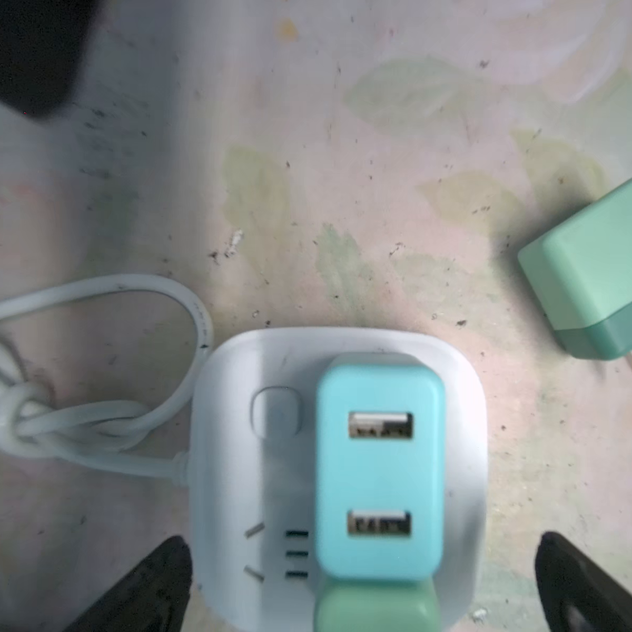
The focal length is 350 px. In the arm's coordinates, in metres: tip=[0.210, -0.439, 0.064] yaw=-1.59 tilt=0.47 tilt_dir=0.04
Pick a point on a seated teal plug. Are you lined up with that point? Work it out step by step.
Seated teal plug: at (381, 471)
Going straight down, the gripper lands at: (362, 539)
Gap right in the image: about 0.004 m
Gap up in the image: about 0.027 m
Image right, in the arm's axes = (cos(yaw), sin(yaw)) = (cos(-1.59), sin(-1.59)) = (-0.019, -1.000)
Image up, in the arm's axes = (-sin(yaw), cos(yaw)) = (1.000, -0.019)
Move = gap right * image right + gap up * image up = 0.004 * (-0.019, -1.000) + 0.027 * (1.000, -0.019) = (0.027, -0.005) m
Goal = tip + move = (0.210, -0.439) + (0.027, -0.005) = (0.237, -0.444) m
Length of the move = sqrt(0.027^2 + (-0.005)^2) = 0.027 m
Lined up (within 0.02 m)? 0.027 >= 0.02, so no
